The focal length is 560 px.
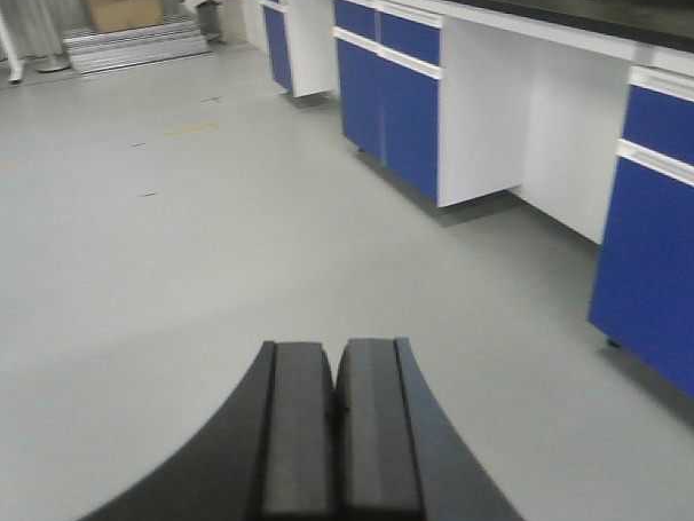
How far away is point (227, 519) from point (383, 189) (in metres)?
2.125

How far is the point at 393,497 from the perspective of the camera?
0.264ft

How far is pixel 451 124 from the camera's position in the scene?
1.709 meters

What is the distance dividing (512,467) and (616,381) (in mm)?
348

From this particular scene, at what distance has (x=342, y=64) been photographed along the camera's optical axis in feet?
7.374

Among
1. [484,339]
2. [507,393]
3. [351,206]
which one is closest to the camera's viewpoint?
[507,393]

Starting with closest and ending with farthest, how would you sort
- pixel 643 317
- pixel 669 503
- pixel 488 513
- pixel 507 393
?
pixel 488 513 → pixel 669 503 → pixel 643 317 → pixel 507 393

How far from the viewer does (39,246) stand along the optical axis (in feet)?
6.464

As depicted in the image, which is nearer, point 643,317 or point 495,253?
point 643,317

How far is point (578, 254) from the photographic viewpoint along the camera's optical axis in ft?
5.648

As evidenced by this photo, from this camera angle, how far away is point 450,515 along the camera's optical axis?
7.5cm

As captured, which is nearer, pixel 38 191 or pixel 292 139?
pixel 38 191

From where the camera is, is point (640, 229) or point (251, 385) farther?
point (640, 229)

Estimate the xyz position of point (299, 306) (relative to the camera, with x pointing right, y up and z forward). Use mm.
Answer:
(-134, -129, 1593)

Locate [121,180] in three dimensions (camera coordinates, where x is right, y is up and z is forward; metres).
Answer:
(-0.971, 0.347, 2.413)

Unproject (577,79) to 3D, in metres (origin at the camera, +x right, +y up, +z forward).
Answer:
(0.639, 0.502, 1.571)

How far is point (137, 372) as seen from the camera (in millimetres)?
1414

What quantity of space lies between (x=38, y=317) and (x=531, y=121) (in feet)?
5.256

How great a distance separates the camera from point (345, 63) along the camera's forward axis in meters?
2.231

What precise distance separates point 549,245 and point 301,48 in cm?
172.6

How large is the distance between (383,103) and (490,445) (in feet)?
4.217

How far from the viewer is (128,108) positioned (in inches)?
128.59

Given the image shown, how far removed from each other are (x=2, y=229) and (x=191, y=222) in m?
0.723
